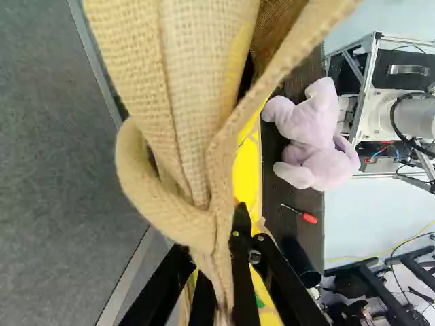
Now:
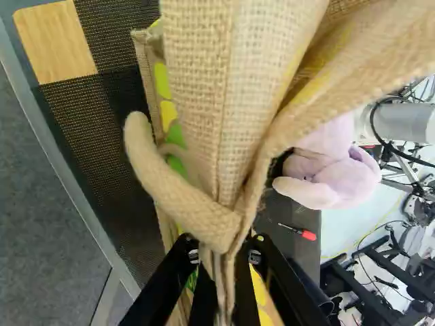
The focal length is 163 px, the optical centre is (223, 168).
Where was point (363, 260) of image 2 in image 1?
[397, 268]
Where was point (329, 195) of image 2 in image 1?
[309, 177]
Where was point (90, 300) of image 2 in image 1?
[141, 228]
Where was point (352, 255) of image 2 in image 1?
[385, 260]
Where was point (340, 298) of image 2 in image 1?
[365, 302]
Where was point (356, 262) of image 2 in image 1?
[389, 269]
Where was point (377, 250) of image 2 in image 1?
[417, 260]
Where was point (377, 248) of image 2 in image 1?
[417, 258]
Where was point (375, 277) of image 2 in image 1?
[409, 287]
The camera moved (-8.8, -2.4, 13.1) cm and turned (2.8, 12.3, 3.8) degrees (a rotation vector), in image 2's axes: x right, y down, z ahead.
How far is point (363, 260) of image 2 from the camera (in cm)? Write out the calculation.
Match in image 1: (397, 268)
Lens distortion: too large to triangulate
Depth by eye ≈ 194.6 cm
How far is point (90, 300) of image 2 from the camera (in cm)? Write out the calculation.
Match in image 1: (141, 228)
Lens distortion: too large to triangulate
Depth by eye ≈ 30.0 cm
